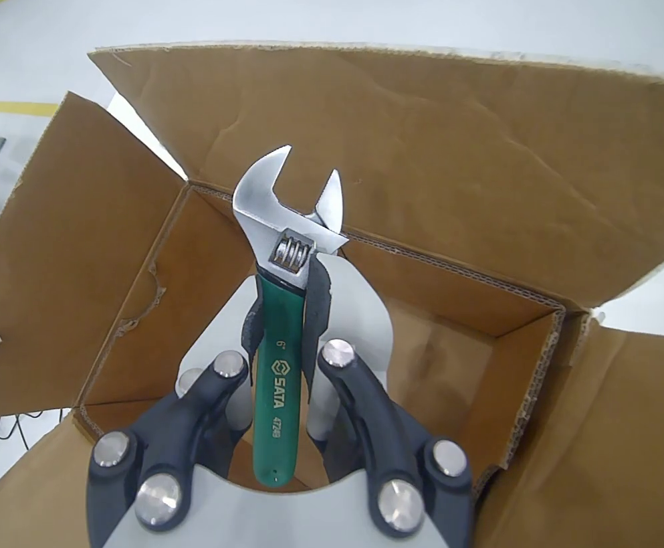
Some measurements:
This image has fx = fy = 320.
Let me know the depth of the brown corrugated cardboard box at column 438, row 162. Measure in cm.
14.1
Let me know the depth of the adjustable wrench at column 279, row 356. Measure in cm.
12.7
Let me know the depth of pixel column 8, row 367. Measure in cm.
18.0
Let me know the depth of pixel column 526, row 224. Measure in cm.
15.0
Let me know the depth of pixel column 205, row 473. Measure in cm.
6.0
